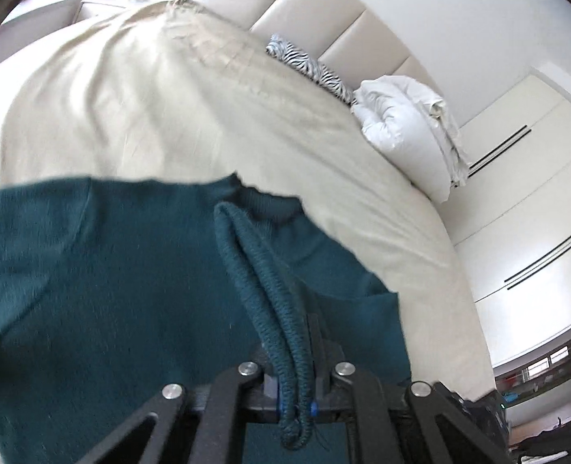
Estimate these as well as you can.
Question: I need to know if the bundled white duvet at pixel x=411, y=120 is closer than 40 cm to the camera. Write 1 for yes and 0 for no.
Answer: 0

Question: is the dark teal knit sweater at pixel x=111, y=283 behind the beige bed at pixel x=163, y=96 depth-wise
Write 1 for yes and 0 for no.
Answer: 0

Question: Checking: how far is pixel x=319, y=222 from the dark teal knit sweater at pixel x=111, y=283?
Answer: 35.8 cm.

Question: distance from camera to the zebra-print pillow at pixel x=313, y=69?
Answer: 114.6 cm.

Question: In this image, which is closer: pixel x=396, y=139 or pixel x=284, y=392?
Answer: Pixel x=284, y=392.

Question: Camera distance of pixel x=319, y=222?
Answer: 45.1 cm.

